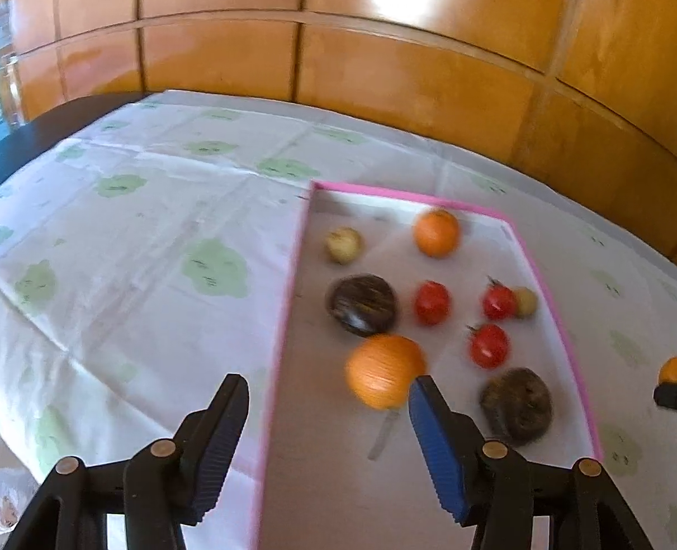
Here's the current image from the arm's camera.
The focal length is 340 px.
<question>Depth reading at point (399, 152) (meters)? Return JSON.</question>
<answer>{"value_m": 0.418}</answer>
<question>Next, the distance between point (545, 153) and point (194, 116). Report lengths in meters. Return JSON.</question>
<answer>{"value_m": 0.540}</answer>
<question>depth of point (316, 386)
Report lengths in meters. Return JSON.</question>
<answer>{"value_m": 0.183}</answer>
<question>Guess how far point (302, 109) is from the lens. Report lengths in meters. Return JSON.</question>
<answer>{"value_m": 0.489}</answer>
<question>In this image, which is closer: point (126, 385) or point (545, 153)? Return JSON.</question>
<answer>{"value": "point (126, 385)"}</answer>
